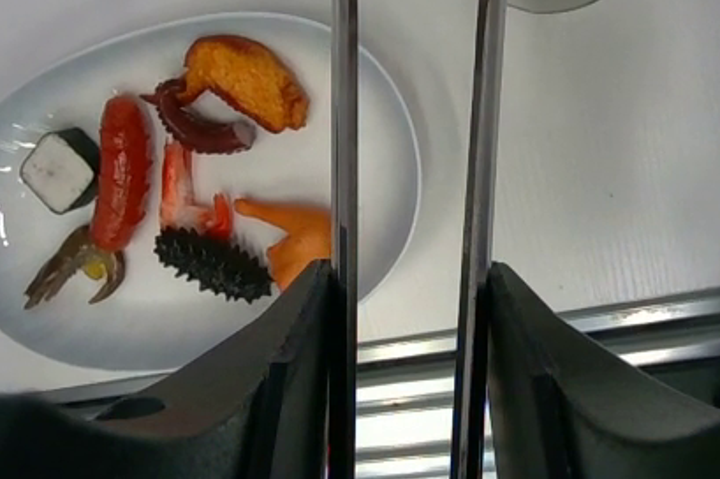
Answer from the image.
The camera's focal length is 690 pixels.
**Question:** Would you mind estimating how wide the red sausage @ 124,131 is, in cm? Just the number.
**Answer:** 2.8

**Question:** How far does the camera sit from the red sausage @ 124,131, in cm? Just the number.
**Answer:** 39.6

